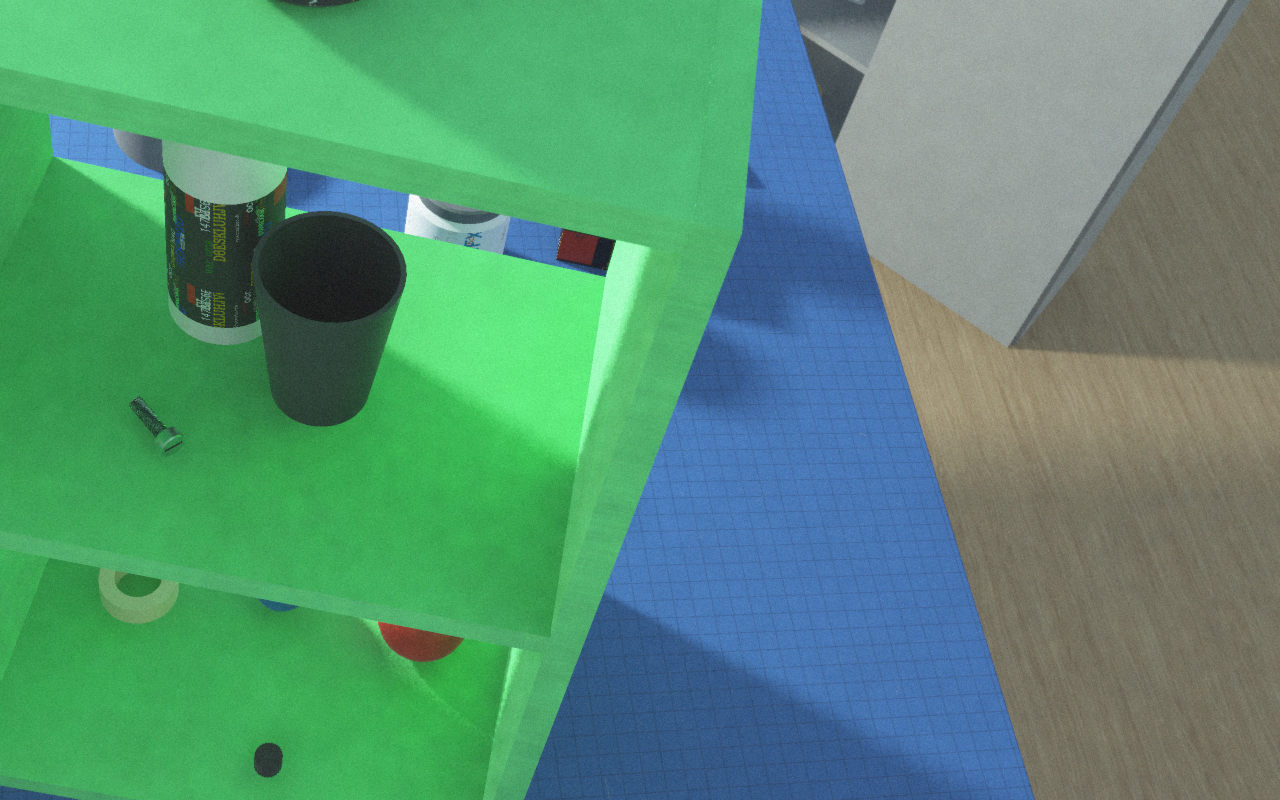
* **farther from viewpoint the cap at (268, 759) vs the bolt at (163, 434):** The cap
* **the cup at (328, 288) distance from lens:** 855 mm
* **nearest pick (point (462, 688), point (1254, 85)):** Point (462, 688)
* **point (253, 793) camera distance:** 1059 mm
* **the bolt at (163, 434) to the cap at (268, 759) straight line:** 323 mm
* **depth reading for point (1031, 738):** 2299 mm
